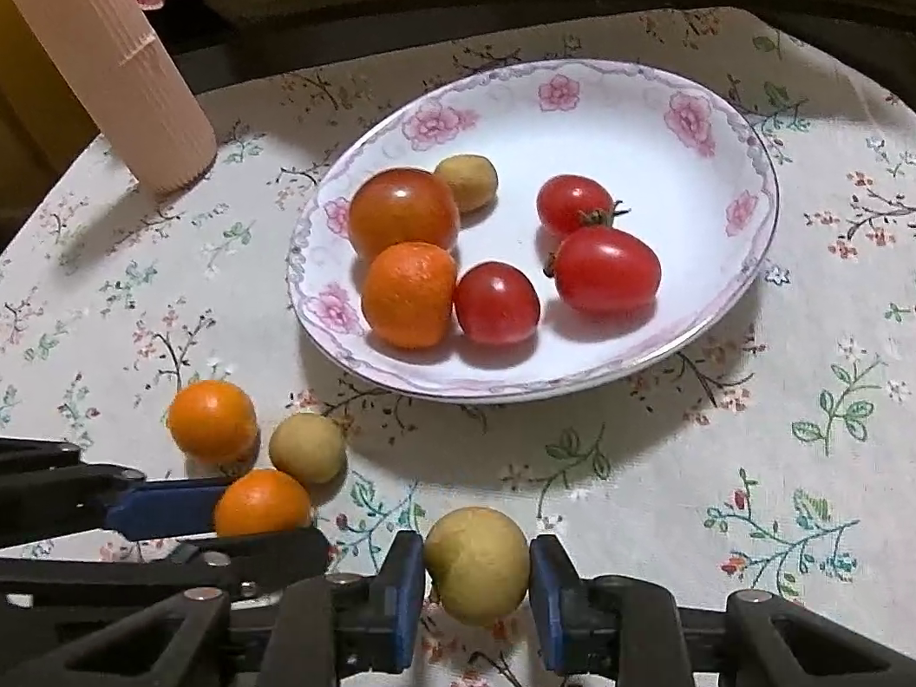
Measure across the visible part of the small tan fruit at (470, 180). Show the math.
Real size ≈ 2.5 cm
Endpoints: (454, 155), (488, 206)
Size in the image = √((488 − 454)² + (206 − 155)²) = 61 px
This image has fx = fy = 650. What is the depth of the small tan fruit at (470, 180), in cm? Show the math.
Depth = focal length × real size / size in the image = 650 × 2.5 / 61 = 26.6 cm
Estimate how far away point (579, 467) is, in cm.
19.2
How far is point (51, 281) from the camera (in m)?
0.339
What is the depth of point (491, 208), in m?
0.257
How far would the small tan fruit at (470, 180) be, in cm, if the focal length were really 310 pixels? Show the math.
Depth = focal length × real size / size in the image = 310 × 2.5 / 61 = 12.7 cm
